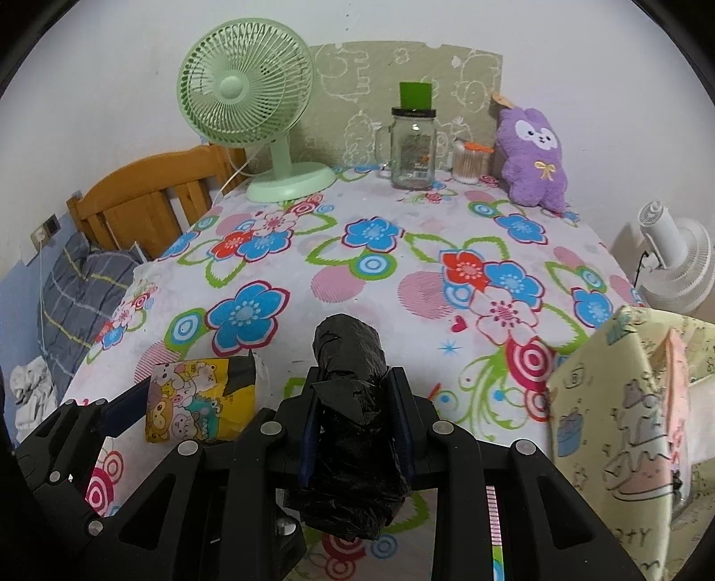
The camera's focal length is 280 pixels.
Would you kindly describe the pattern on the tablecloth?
It has colorful flowers, circles and green leafy swirls on a white background.

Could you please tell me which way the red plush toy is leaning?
The plush toy is purple, not red.

Camera distance of the spot at pixel <231, 174>? Use cm. Tell me briefly.
54.3 cm.

Find which of the spot at pixel <164, 203> and the black plastic roll near <353, 402> lies farther from the camera. Tell me briefly.
The spot at pixel <164, 203>, I'd say.

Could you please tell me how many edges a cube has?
Twelve edges.

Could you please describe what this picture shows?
A black gripper is around a dark, plastic-wrapped object at a table with a flowery cover, with a fan, a glass jar, a plush toy and other items around it.

Work out how far the spot at pixel <354, 425> is from the camera's viewpoint. Use cm. Tell me briefly.
Approximately 9.5 cm.

